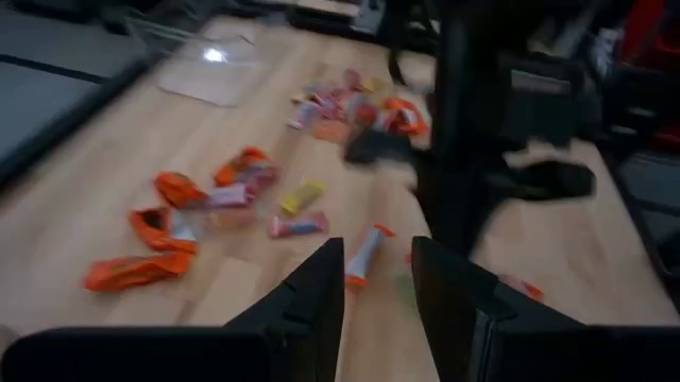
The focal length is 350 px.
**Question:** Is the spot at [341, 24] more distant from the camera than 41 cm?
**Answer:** Yes

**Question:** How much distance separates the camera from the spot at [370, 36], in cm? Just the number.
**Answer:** 69.1

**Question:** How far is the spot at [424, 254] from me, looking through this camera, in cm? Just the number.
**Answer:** 9.1

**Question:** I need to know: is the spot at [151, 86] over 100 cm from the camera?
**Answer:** No

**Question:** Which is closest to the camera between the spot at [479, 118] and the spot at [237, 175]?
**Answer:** spot at [479, 118]

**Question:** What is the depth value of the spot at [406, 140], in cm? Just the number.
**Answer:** 22.2

